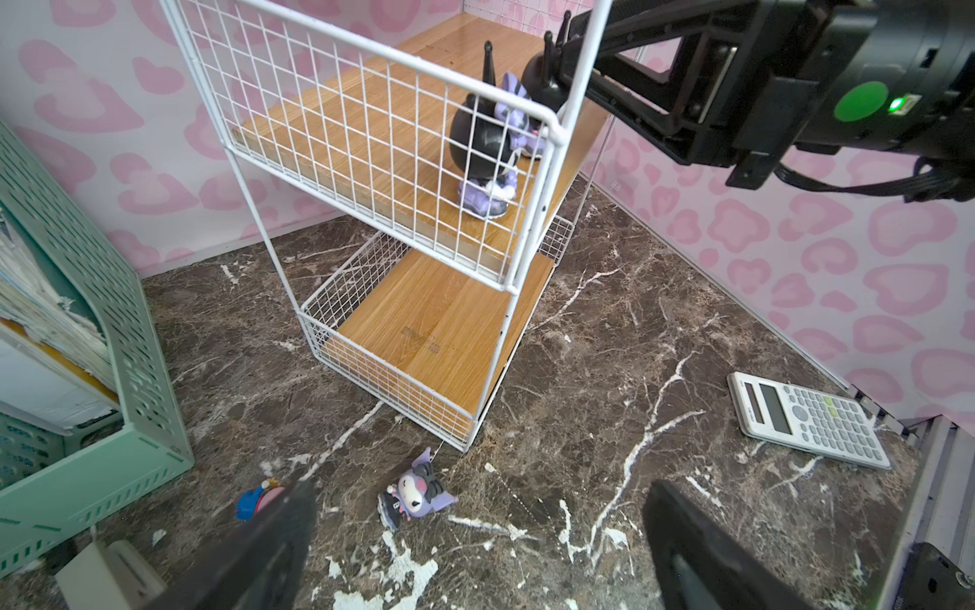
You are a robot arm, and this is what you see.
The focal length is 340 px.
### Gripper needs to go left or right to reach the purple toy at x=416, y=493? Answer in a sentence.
I'd say left.

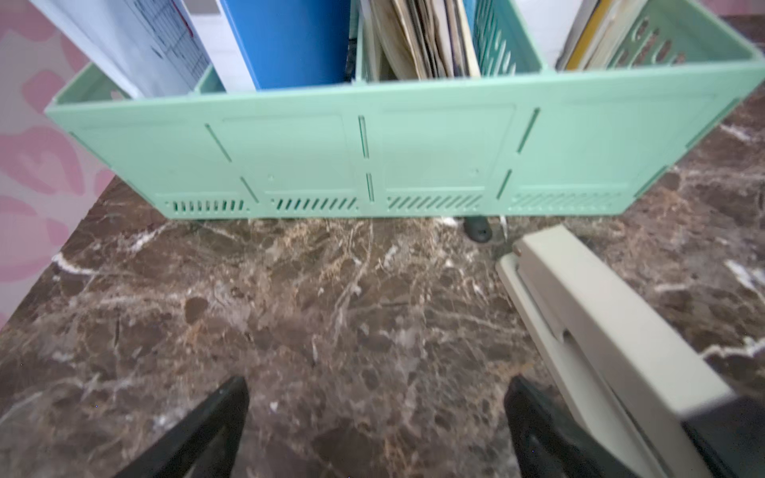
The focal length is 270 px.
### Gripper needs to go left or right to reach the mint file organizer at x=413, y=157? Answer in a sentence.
I'd say right.

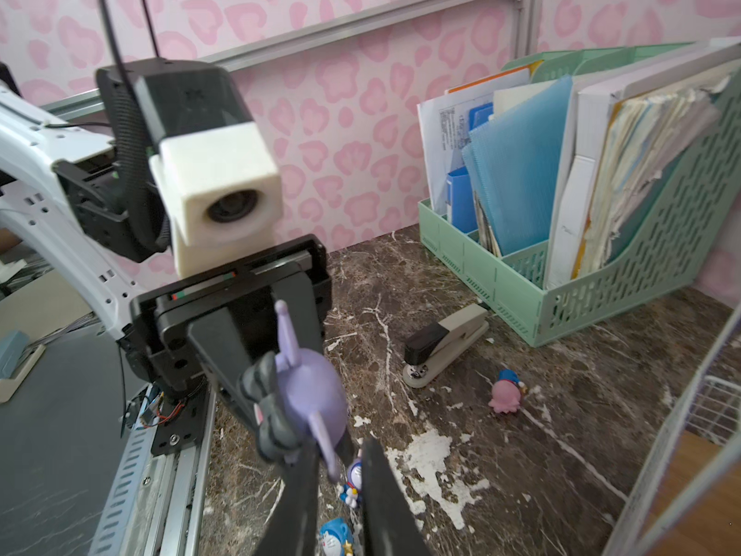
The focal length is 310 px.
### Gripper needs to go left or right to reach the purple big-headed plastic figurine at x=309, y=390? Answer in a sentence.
I'd say left.

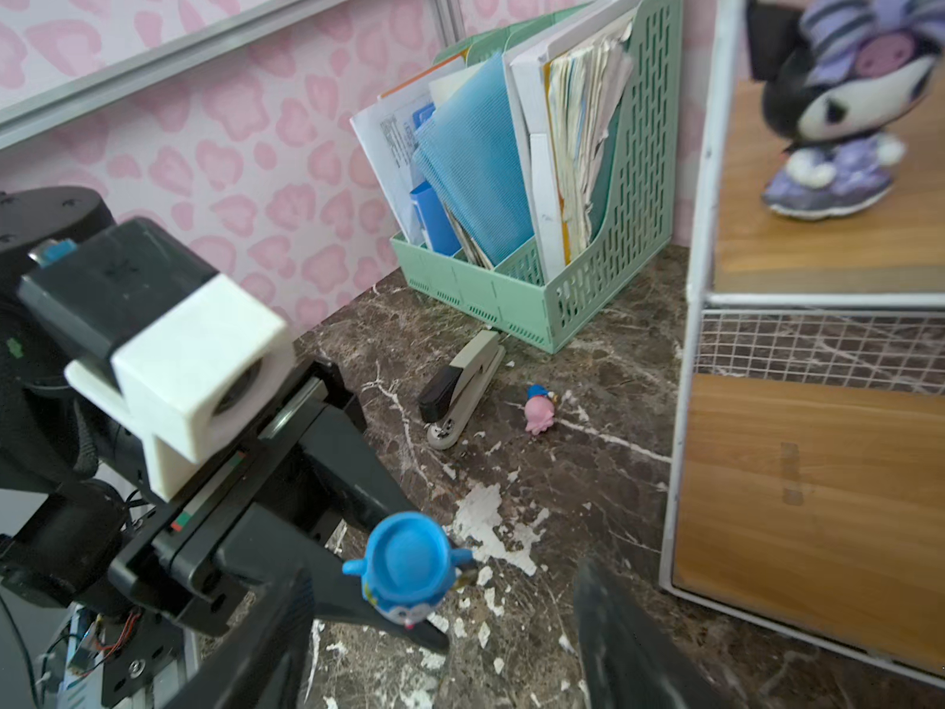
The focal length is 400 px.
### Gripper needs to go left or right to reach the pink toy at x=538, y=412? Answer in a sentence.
I'd say right.

